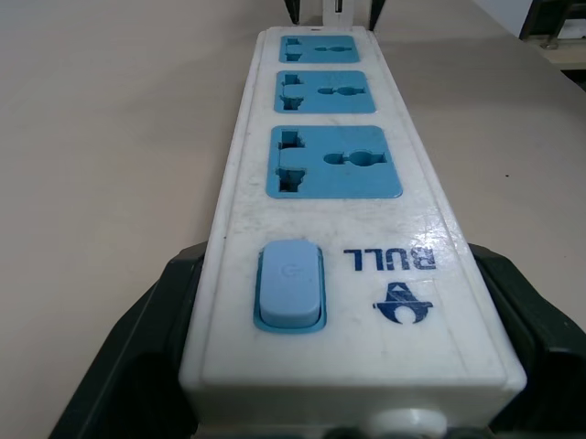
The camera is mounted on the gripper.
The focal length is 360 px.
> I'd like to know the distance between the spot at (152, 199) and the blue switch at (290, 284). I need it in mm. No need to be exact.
Straight line: 84 mm.
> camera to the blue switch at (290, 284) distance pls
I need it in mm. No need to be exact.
Maybe 64 mm.
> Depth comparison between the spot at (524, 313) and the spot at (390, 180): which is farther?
The spot at (390, 180) is deeper.
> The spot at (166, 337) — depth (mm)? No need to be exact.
Close to 60 mm.
